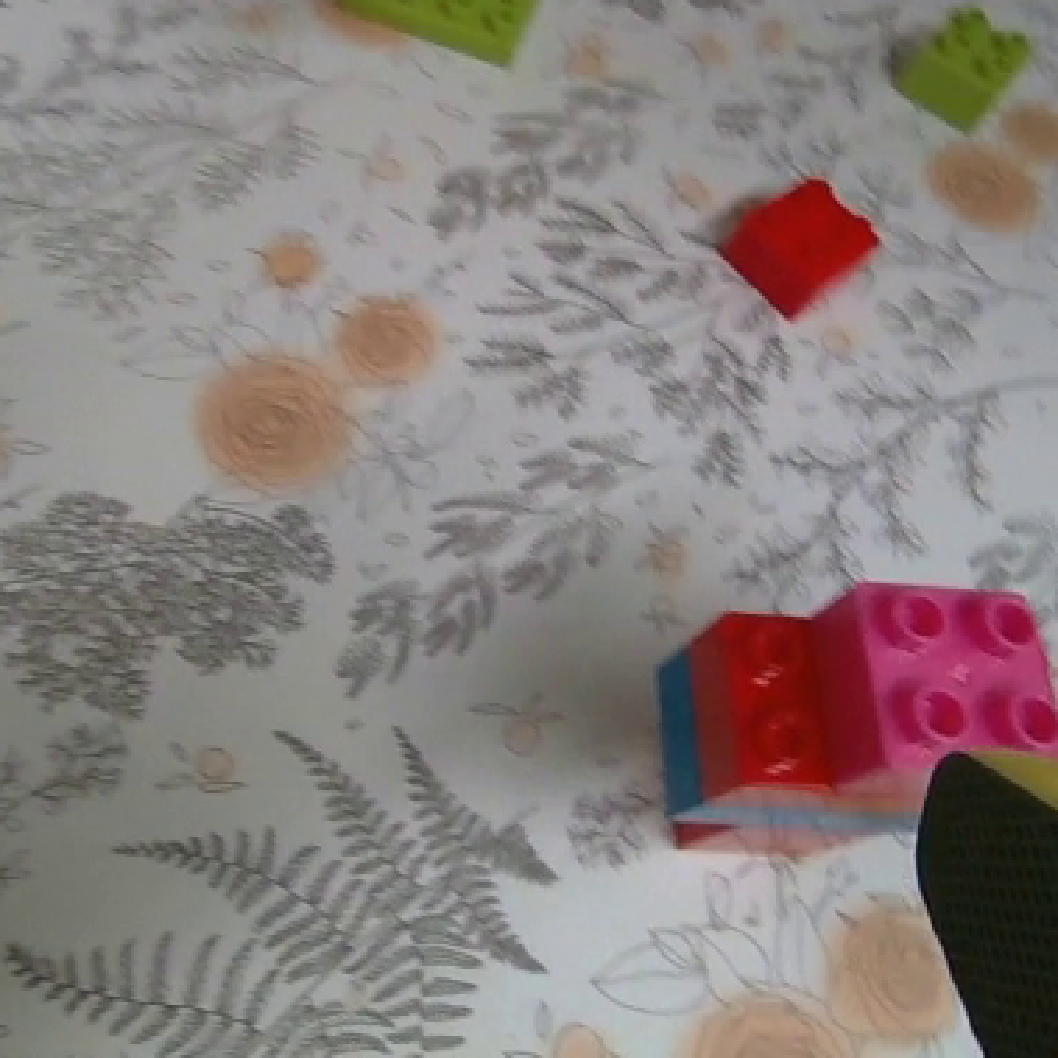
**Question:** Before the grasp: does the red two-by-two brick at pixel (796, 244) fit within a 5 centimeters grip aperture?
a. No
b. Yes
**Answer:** b

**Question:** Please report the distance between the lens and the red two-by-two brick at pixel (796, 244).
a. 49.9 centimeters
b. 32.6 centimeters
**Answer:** b

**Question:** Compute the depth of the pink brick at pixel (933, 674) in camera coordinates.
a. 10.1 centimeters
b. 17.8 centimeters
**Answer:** b

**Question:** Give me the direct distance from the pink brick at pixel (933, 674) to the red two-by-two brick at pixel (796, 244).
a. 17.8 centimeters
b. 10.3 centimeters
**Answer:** a

